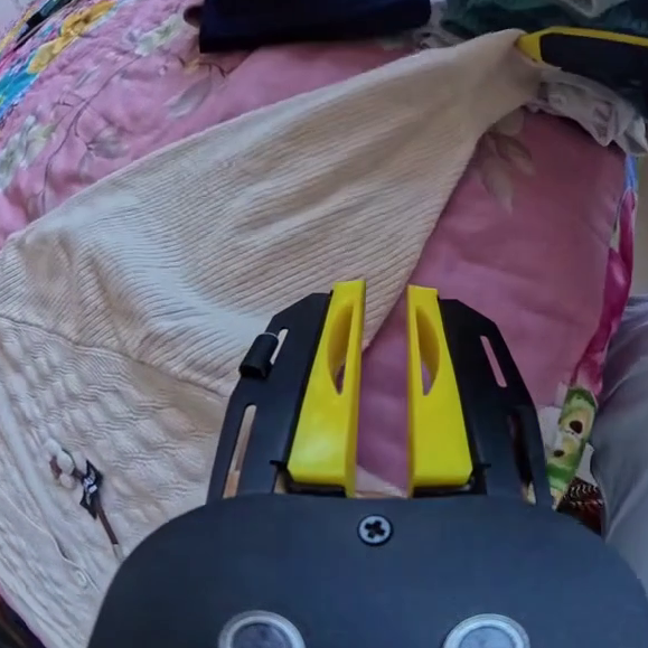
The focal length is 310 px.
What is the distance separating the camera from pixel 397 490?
0.184m

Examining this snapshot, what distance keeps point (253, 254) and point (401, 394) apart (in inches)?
5.30

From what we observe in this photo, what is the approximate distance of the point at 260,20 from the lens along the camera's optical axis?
0.224 metres

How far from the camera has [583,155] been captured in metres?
0.199

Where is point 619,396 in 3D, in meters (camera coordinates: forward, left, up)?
(0.192, -0.250, -0.075)

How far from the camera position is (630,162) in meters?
0.199

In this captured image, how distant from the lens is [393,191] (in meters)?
0.206

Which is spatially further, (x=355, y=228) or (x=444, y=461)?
(x=355, y=228)

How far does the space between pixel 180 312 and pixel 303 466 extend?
0.172m

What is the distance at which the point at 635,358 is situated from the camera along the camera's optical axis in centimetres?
19.2

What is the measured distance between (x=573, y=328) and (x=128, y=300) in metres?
0.332

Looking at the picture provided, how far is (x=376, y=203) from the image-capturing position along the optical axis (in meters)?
0.206

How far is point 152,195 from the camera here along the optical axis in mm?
237

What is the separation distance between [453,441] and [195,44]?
1.472 ft

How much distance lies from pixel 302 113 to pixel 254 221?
0.296 feet

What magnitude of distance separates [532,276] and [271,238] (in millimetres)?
190

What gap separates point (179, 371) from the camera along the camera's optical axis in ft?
0.647

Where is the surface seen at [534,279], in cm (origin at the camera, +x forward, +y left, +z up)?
(19.2, -15.1, 2.9)

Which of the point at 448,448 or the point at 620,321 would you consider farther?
the point at 620,321

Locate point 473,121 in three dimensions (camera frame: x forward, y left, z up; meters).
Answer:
(0.198, -0.115, 0.162)

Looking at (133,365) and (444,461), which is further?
(133,365)
